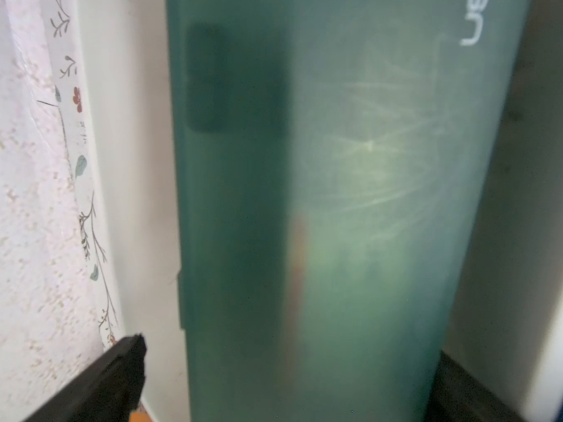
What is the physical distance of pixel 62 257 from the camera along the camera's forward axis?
29.9 centimetres

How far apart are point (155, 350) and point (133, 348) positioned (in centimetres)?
8.1

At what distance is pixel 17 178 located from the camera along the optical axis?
0.251m

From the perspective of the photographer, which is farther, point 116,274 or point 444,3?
point 116,274

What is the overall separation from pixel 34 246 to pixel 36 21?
0.195 metres

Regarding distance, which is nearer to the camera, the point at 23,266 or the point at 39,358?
the point at 23,266

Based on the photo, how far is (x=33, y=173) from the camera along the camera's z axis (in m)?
0.261

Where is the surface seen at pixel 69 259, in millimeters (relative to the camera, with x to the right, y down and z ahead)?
(-231, 48, 304)

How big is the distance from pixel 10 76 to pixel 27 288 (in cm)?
18.7

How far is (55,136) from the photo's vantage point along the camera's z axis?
26.4 centimetres

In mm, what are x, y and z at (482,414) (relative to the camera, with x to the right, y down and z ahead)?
(45, 43, 65)

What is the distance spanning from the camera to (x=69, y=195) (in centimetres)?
28.8

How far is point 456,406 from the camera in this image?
2.80 inches

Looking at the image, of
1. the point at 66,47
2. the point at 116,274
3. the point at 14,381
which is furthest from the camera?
the point at 14,381

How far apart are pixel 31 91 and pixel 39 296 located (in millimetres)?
191

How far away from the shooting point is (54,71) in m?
0.217

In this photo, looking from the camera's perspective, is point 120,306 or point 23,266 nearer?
point 120,306

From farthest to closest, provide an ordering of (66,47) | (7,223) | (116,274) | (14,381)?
(14,381), (7,223), (66,47), (116,274)

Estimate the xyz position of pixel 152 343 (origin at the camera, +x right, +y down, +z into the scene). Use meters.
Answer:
(-0.072, 0.068, 0.158)

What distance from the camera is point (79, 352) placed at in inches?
13.30

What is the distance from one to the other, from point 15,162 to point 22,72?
0.247 feet

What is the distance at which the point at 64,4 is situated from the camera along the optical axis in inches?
7.41

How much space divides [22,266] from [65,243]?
0.038 metres
